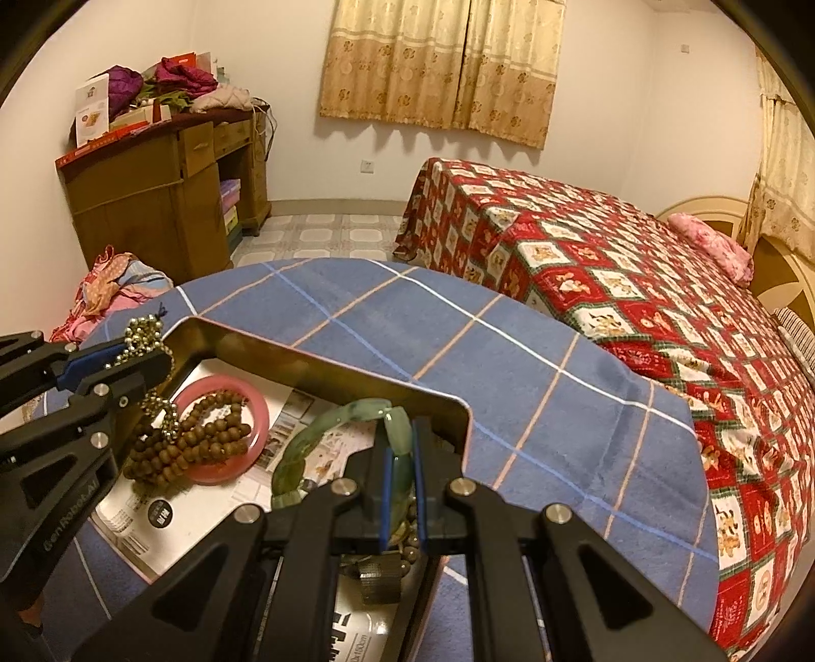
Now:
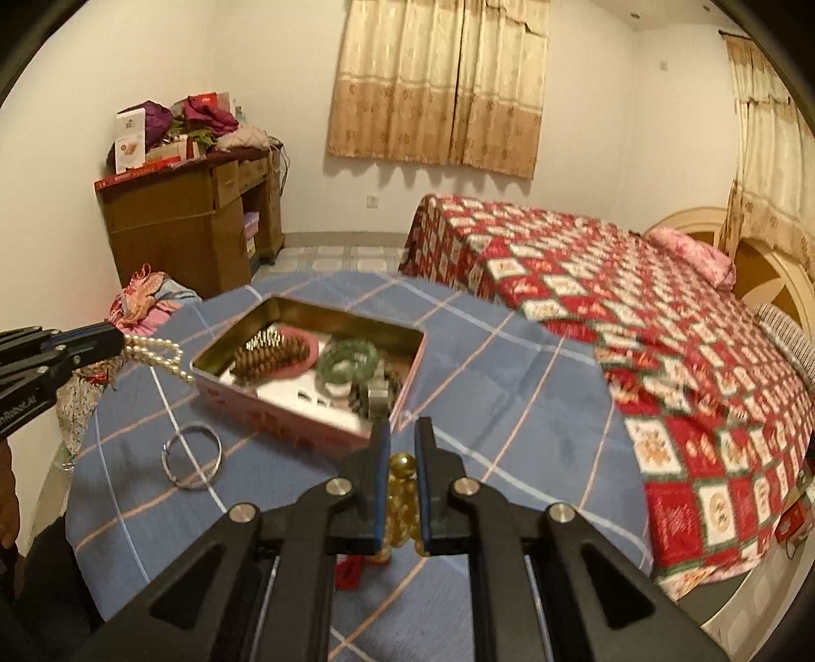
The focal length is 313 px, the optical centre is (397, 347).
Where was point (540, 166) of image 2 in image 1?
[551, 136]
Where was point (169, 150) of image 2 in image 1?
[135, 116]
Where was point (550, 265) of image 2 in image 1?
[594, 253]
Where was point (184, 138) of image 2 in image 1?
[151, 101]
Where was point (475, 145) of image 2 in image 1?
[482, 109]
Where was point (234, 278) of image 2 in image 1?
[208, 256]
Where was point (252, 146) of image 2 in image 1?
[231, 107]
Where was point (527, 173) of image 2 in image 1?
[537, 142]
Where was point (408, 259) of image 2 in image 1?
[406, 230]
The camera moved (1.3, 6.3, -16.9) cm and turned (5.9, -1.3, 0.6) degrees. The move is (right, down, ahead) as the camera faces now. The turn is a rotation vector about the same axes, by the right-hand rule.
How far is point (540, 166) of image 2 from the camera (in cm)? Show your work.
In image 1: (551, 136)
Lens distortion: too large to triangulate
Depth by eye ≈ 196.2 cm
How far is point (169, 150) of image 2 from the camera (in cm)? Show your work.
In image 1: (135, 116)
Lens distortion: too large to triangulate
Depth by eye ≈ 81.6 cm
